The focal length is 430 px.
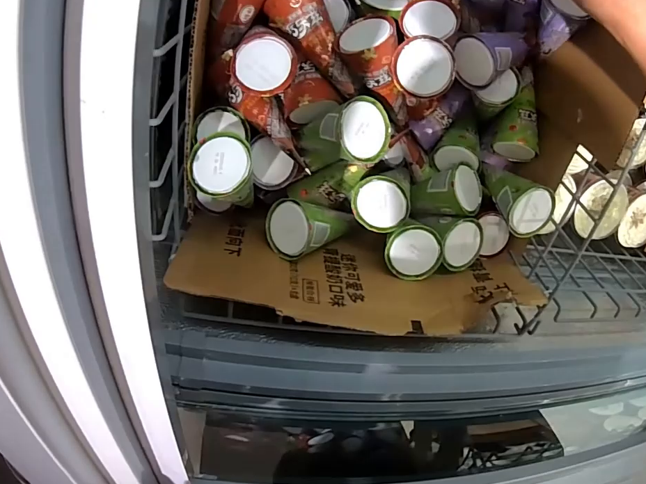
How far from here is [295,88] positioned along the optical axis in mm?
396

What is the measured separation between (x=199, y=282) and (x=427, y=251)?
227 millimetres

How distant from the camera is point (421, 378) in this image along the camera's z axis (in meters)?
0.396

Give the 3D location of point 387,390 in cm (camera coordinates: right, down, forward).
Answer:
(5.8, 14.3, 39.0)

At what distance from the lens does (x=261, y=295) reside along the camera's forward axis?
0.373m

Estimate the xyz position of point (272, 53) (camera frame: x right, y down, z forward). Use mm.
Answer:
(-49, -165, 354)

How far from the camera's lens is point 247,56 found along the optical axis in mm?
353

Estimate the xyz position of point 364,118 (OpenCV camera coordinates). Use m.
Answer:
(0.036, -0.109, 0.369)

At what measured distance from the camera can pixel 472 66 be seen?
15.01 inches

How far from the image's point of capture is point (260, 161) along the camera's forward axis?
1.468 feet

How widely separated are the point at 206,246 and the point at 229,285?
0.229 ft

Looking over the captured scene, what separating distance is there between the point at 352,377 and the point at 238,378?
10.4cm

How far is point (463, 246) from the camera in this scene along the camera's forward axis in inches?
17.54

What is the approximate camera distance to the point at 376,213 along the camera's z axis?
436 millimetres

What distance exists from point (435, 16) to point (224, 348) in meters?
0.375

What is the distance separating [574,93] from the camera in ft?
1.220

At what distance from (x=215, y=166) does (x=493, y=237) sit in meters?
0.326
